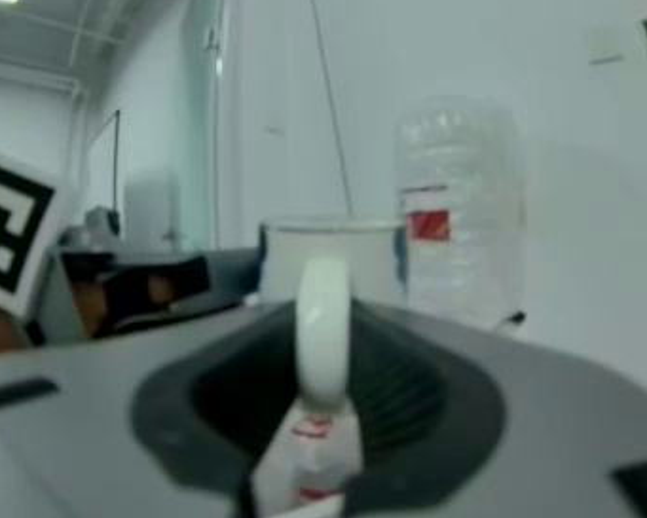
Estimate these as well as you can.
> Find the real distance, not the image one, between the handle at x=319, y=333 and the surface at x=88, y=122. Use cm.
445.9 cm
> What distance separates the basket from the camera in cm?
No basket in view, so I can't say.
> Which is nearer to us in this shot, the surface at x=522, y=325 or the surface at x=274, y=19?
The surface at x=522, y=325
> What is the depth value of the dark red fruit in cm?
I'd need a view that shows the dark red fruit, and this one doesn't.
